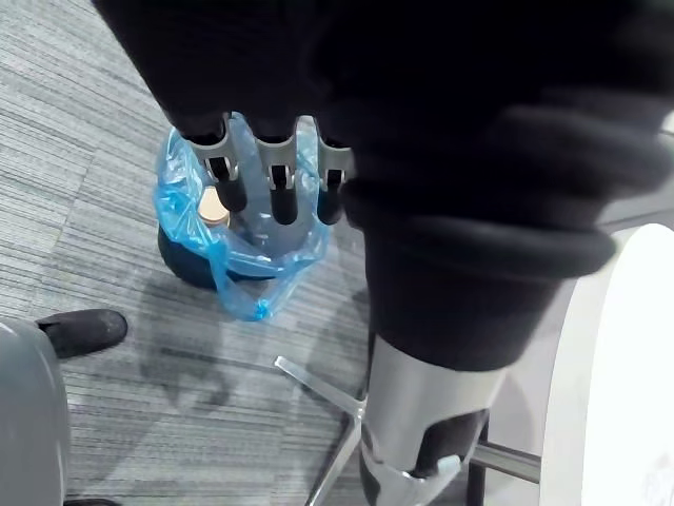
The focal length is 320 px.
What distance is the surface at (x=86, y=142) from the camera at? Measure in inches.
The depth is 19.9 in.

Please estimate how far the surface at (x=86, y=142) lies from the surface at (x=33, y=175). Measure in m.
Somewhere around 0.089 m.

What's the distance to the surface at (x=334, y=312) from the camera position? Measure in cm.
Roughly 72.5 cm.

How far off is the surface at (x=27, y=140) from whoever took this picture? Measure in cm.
I'd say 46.8 cm.

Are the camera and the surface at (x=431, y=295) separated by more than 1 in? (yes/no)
yes

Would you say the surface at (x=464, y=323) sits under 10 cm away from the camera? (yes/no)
yes

